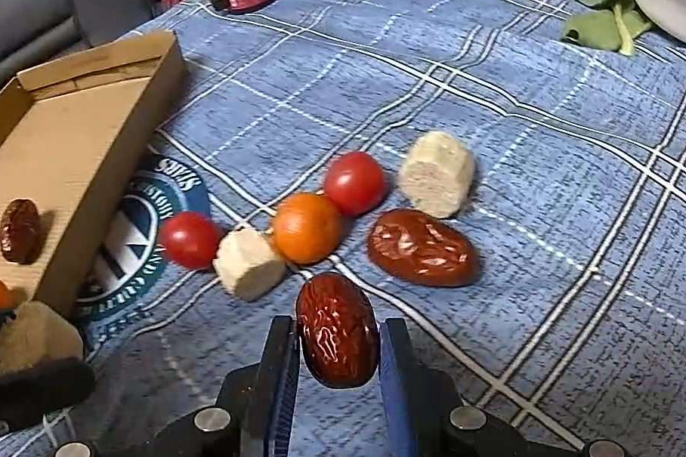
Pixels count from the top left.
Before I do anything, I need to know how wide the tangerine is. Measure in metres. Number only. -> 0.034
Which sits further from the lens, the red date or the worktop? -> worktop
